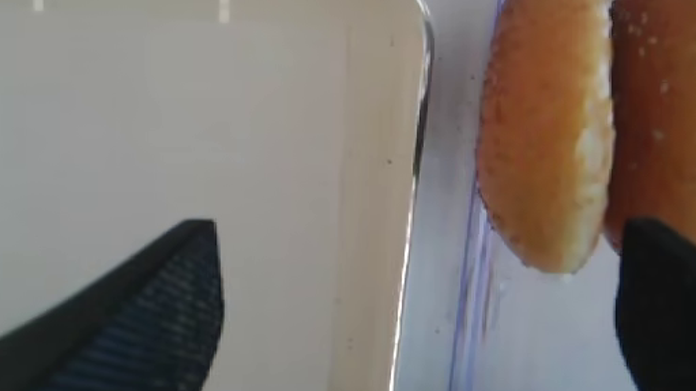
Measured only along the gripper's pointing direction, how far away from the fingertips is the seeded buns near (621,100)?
about 1.9 inches
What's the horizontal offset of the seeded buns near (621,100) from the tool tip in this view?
2.0 inches to the right
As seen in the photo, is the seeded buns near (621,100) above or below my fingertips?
above
